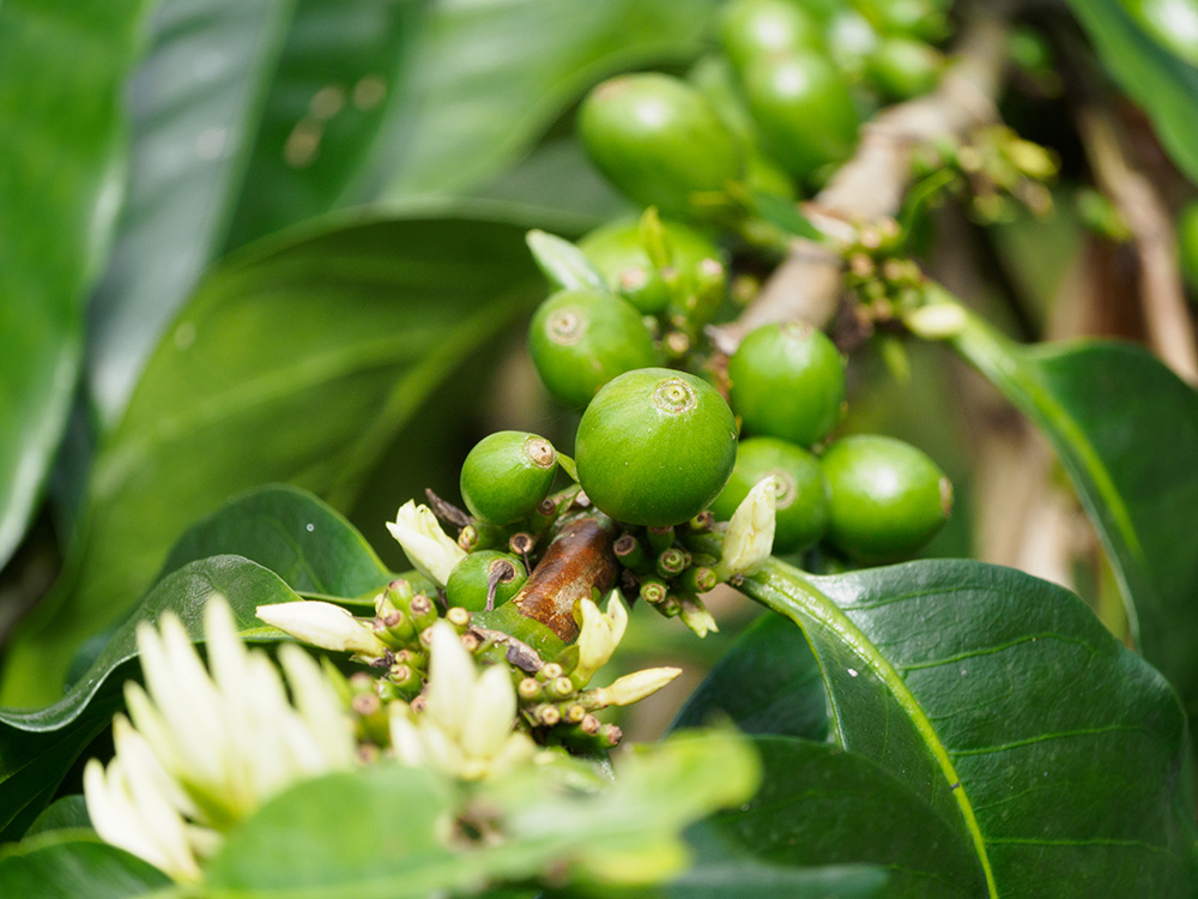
What depth does the camera see the glossy green leaf near (x=288, y=542) at? I need it in cm. Digits only.
15.0
Of the two, the coffee cherry cluster near (x=834, y=480) and the large green coffee berry near (x=655, y=447), which is closest to the camera?
large green coffee berry
Of the two, the surface at (x=562, y=713) and the surface at (x=40, y=131), which is closest to the camera?
surface at (x=562, y=713)
Find the depth of the surface at (x=621, y=161). I need it in cm. Digits only.
18.8
Work out how far the surface at (x=223, y=532) is from the camera's viewpoint. I need it in cm. Digits only.
15.4
Kindly provide the distance between the glossy green leaf near (x=288, y=542) and the coffee cherry cluster near (x=834, y=480). I need it in cm. Digits only.
5.2
